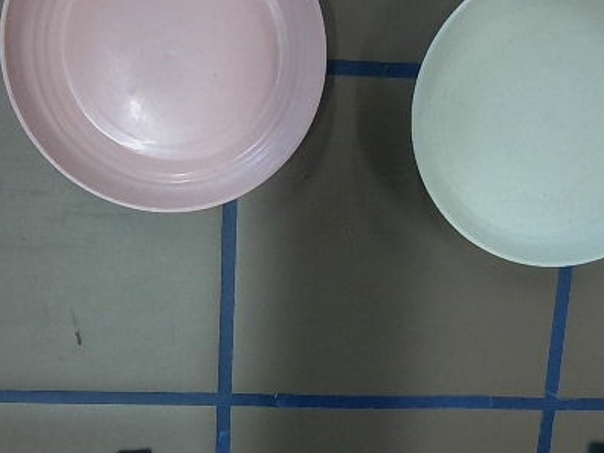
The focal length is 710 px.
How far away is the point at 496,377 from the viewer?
52.8cm

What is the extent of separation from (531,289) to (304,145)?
0.644 ft

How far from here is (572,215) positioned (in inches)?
19.42

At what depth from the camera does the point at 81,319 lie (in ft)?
1.658

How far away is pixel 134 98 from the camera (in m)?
0.468

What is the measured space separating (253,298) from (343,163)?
116 mm

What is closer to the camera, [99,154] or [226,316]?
[99,154]

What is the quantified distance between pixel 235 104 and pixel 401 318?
0.194m

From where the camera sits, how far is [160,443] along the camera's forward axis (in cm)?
53.0

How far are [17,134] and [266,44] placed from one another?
0.177 metres

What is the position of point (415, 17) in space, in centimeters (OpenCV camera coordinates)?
(7.6, -13.9, 46.5)

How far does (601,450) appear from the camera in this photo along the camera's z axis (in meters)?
0.142

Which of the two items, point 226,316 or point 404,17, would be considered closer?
point 404,17

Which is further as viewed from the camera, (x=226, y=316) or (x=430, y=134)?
(x=226, y=316)

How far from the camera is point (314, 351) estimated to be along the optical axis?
51.8 centimetres

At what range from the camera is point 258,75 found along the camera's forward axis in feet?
1.532

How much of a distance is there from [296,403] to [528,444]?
181 millimetres

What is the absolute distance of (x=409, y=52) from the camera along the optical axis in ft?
1.543

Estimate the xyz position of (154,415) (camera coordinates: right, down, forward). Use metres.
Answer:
(-0.108, 0.139, 0.525)

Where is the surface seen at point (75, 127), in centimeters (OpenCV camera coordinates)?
(-14.9, -6.6, 46.6)

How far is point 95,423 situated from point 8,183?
0.606 feet
